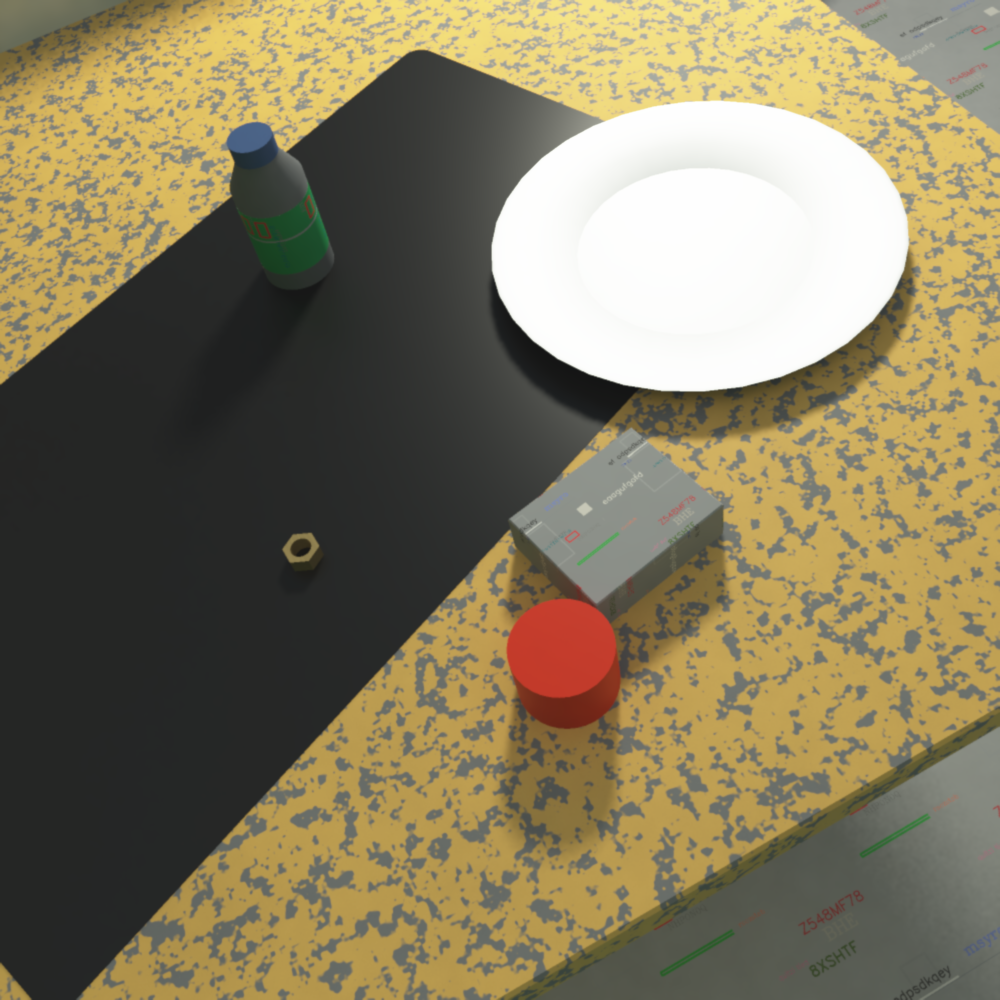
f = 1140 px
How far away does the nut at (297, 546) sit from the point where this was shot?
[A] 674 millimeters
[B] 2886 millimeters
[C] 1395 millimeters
A
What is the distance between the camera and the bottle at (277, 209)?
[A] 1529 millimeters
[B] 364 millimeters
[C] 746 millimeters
C
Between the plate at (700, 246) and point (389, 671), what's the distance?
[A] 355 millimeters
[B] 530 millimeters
A
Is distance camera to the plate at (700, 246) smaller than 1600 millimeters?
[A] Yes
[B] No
A
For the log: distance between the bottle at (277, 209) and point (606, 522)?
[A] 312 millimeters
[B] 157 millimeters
A
